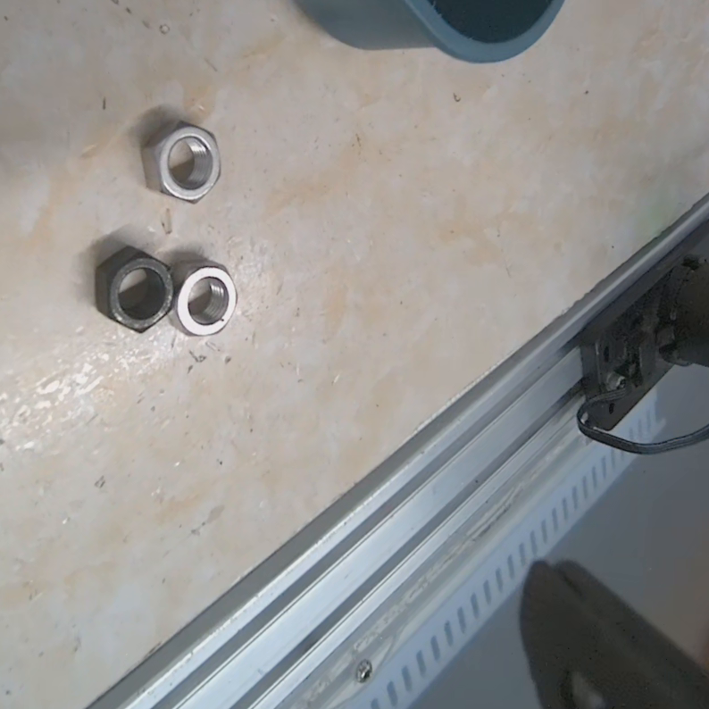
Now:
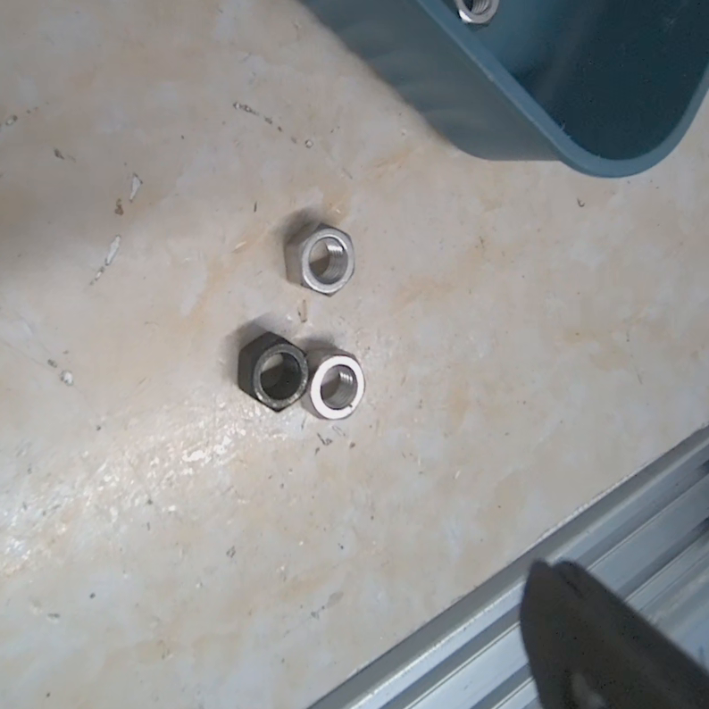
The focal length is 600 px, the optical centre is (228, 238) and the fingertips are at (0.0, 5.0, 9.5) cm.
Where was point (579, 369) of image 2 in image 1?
[453, 266]
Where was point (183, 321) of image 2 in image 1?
[25, 238]
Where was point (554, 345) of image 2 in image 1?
[429, 243]
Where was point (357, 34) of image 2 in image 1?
out of view
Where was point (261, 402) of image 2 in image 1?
[121, 323]
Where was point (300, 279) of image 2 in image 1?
[160, 186]
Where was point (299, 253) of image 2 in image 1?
[158, 156]
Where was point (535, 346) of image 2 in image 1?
[411, 245]
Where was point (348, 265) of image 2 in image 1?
[214, 168]
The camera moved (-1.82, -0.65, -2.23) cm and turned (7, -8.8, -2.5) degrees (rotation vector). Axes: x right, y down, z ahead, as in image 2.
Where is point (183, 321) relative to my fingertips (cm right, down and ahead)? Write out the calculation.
In image 1: (25, 238)
Lens distortion: small
With the camera's turn undone = (25, 238) rotated by (-7, 8.8, 2.5) degrees = (121, 304)
Parallax in x = 121 − 183 = -62 px
Pixels from centre = 121 − 228 = -107 px
Depth = (focal length × move right − pixels from centre × move ahead) / parallax = (600 × (-1.82) − (-107) × (-2.23)) / (-62) = (-1092 − 238.61) / (-62) = -1330.61 / (-62) = 21.5 cm
Right of the camera ≈ -1.6 cm
Down from the camera ≈ 2.8 cm
From the fingertips = (right, down, depth) − fingertips = (-1.6, 2.8, 21.5) − (0.0, 5.0, 9.5) = (-1.6, -2.2, 12.0) cm
Between the fingers? no
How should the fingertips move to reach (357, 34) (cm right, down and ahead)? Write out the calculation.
In image 1: out of view, so can't triangulate
Estimated depth ≈ 21.4 cm
Right of the camera ≈ 4.6 cm
Down from the camera ≈ -6.8 cm
From the fingertips = (right, down, depth) − fingertips = (4.6, -6.8, 21.4) − (0.0, 5.0, 9.5) = (4.6, -11.8, 11.9) cm
Between the fingers? no
